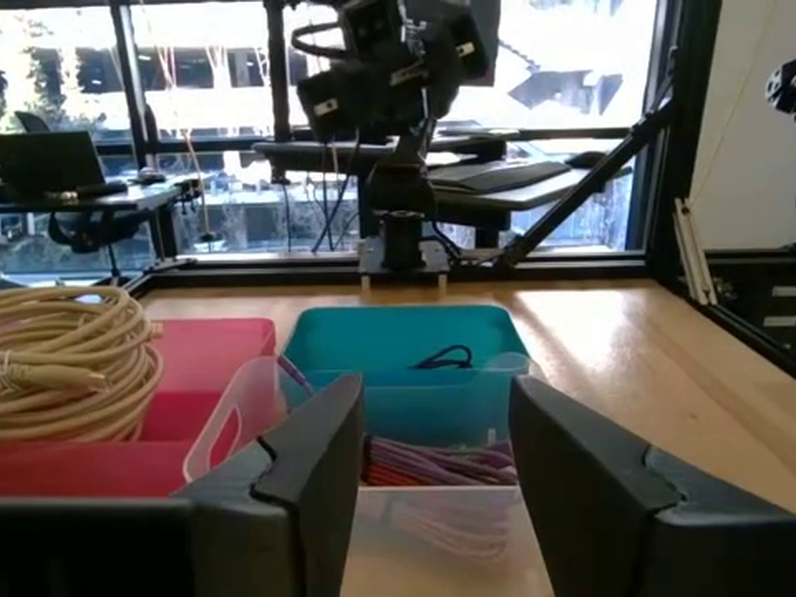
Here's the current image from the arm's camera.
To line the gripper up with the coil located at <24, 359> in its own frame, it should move 23 cm left and 9 cm down.
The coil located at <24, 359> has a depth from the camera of 32 cm.
